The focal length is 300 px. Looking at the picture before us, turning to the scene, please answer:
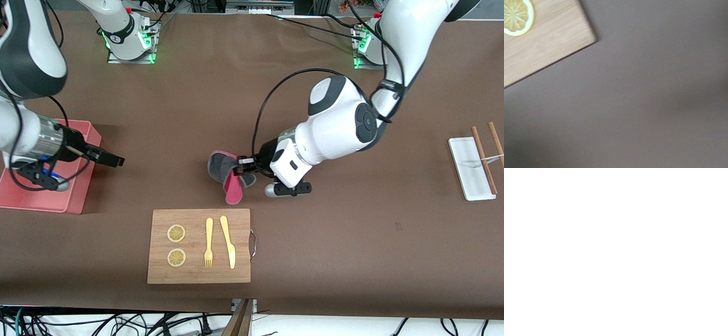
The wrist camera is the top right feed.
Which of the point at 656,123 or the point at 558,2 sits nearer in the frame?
the point at 558,2

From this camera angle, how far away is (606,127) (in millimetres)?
455

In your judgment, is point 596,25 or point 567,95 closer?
point 596,25

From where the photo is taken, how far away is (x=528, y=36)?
0.423 m

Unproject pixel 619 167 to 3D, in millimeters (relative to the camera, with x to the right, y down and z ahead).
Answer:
(5, 135, 468)

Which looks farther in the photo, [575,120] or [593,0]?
[575,120]

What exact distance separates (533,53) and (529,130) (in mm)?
131

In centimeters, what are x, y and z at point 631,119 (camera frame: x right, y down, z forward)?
(2.3, 5.4, 44.7)

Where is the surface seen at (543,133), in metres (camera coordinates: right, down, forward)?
(-0.119, 0.080, 0.470)

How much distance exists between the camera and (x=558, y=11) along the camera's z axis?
0.410 m

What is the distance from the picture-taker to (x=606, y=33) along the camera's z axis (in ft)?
1.386

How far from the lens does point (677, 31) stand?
411mm

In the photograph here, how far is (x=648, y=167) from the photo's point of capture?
1.514 feet

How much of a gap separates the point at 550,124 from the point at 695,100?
0.225m

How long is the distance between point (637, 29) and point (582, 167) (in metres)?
0.234

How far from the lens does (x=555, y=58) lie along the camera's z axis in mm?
426

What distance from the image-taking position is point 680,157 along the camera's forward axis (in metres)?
0.451

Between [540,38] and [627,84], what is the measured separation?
140mm

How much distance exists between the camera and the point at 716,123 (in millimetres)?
432

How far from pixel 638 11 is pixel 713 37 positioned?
10.4 centimetres

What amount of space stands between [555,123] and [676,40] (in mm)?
219
